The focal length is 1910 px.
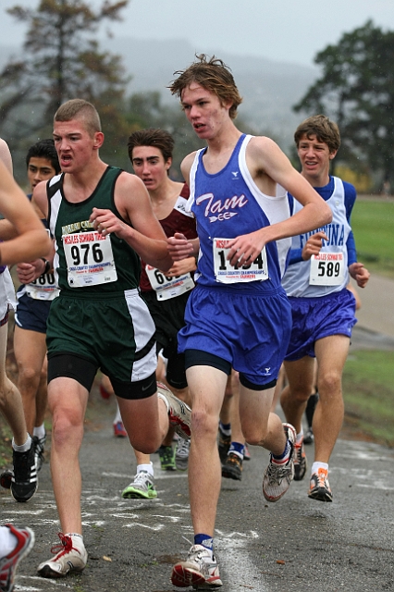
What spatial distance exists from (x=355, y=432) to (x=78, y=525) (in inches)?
597

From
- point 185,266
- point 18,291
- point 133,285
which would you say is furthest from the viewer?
point 18,291

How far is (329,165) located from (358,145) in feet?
171

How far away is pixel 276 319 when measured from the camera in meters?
10.4

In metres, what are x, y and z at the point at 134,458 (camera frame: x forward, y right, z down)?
(17.44, -0.57, 1.48)

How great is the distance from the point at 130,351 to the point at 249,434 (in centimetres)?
118

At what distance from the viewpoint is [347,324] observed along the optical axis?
43.5 ft

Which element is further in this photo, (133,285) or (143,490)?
(143,490)

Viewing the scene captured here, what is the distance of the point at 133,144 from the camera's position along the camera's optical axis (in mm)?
14687

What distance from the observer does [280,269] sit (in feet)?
35.0

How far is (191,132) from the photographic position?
2587 cm

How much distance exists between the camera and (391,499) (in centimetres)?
1447

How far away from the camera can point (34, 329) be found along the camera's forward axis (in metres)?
14.1

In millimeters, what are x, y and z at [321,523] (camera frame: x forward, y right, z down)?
(11852, 772, 1409)

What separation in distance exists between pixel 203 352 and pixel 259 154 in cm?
115

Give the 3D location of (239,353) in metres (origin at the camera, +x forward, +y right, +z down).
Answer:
(10.33, 0.23, 0.31)

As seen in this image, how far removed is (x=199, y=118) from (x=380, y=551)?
2.56 metres

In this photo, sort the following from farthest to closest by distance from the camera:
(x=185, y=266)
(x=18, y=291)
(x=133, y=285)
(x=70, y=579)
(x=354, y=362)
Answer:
(x=354, y=362)
(x=18, y=291)
(x=185, y=266)
(x=133, y=285)
(x=70, y=579)

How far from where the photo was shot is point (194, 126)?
10.3m

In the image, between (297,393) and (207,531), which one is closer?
(207,531)

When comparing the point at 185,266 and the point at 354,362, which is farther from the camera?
the point at 354,362

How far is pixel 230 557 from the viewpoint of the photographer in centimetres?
979

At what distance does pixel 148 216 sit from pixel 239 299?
676 mm
